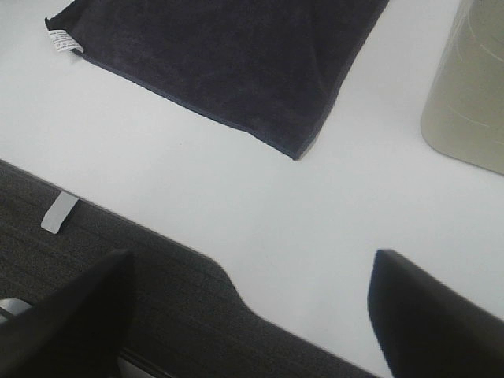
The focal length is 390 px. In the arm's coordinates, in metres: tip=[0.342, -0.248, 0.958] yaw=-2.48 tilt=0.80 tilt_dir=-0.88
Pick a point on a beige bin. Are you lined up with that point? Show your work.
Beige bin: pixel (462, 118)
Spot straight below the gripper: (252, 342)
Gap right in the picture ~ 0.167 m
Gap up in the picture ~ 0.150 m
Picture right, in the arm's axes = (cos(yaw), sin(yaw)) = (cos(-2.48), sin(-2.48)) = (-0.789, -0.614)
Picture up, in the arm's axes = (-sin(yaw), cos(yaw)) = (0.614, -0.789)
Move = gap right * picture right + gap up * picture up = 0.167 * (-0.789, -0.614) + 0.150 * (0.614, -0.789) = (-0.040, -0.221) m
Target = tip + move = (0.342, -0.248) + (-0.040, -0.221) = (0.302, -0.469) m
Length of the move = sqrt((-0.040)**2 + (-0.221)**2) = 0.225 m
Lined up (within 0.02 m)? 0.225 >= 0.02, so no
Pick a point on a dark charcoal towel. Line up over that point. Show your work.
Dark charcoal towel: pixel (260, 66)
Spot straight below the gripper: (252, 342)
Gap right in the picture ~ 0.009 m
Gap up in the picture ~ 0.265 m
Picture right, in the arm's axes = (cos(yaw), sin(yaw)) = (cos(-2.48), sin(-2.48)) = (-0.789, -0.614)
Picture up, in the arm's axes = (-sin(yaw), cos(yaw)) = (0.614, -0.789)
Move = gap right * picture right + gap up * picture up = 0.009 * (-0.789, -0.614) + 0.265 * (0.614, -0.789) = (0.156, -0.215) m
Target = tip + move = (0.342, -0.248) + (0.156, -0.215) = (0.498, -0.463) m
Length of the move = sqrt(0.156**2 + (-0.215)**2) = 0.266 m
Lined up before the move (within 0.02 m)? 0.266 >= 0.02, so no
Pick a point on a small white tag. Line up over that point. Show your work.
Small white tag: pixel (64, 42)
Spot straight below the gripper: (252, 342)
Gap right in the picture ~ -0.207 m
Gap up in the picture ~ 0.297 m
Picture right, in the arm's axes = (cos(yaw), sin(yaw)) = (cos(-2.48), sin(-2.48)) = (-0.789, -0.614)
Picture up, in the arm's axes = (-sin(yaw), cos(yaw)) = (0.614, -0.789)
Move = gap right * picture right + gap up * picture up = -0.207 * (-0.789, -0.614) + 0.297 * (0.614, -0.789) = (0.346, -0.107) m
Target = tip + move = (0.342, -0.248) + (0.346, -0.107) = (0.688, -0.355) m
Length of the move = sqrt(0.346**2 + (-0.107)**2) = 0.362 m
Lined up before the move (within 0.02 m)? 0.362 >= 0.02, so no
